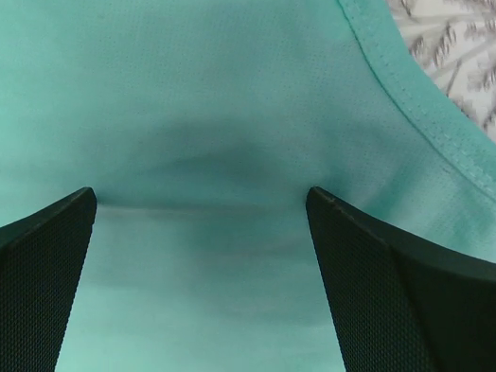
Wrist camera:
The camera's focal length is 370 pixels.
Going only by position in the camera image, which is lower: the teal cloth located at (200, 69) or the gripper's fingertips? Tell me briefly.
In the camera image, the gripper's fingertips appear lower than the teal cloth located at (200, 69).
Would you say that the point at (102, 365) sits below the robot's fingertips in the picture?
Yes.
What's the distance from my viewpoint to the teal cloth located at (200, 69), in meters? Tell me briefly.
Around 0.145 m.
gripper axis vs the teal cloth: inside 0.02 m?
no
